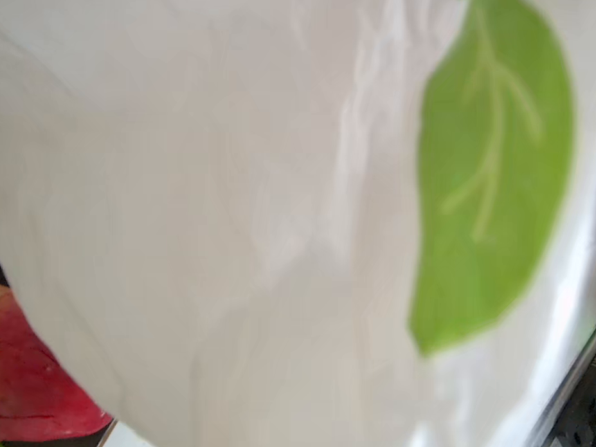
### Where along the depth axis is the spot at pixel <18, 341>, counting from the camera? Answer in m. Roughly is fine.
Somewhere near 0.16 metres.

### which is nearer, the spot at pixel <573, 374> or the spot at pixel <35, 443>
The spot at pixel <35, 443>, it seems.

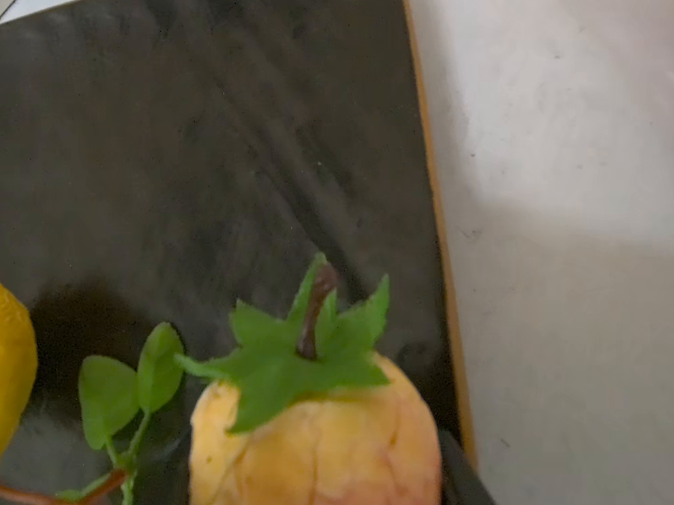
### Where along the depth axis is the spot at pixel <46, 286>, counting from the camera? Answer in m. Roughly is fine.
Somewhere near 0.16 metres.

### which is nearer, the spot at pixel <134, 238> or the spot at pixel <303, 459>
The spot at pixel <303, 459>, it seems.

